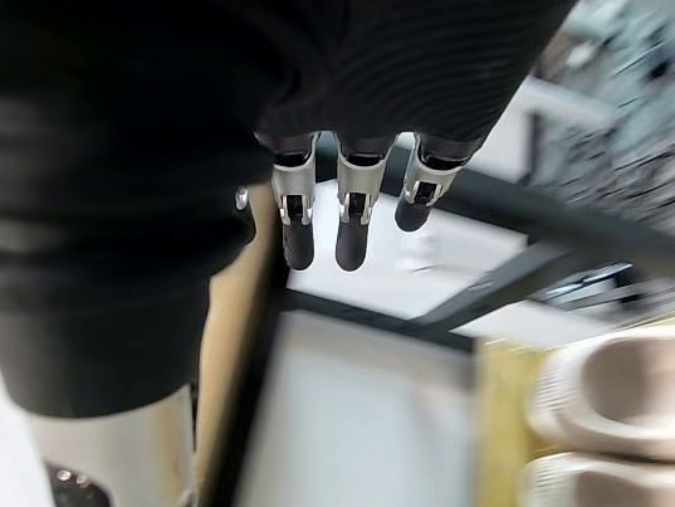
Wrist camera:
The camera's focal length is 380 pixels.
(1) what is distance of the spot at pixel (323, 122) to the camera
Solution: 75 millimeters.
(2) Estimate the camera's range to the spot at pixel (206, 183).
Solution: 52 millimeters.
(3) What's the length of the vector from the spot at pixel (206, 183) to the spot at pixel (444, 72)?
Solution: 43 millimeters.
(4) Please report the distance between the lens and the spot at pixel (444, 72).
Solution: 66 millimeters.
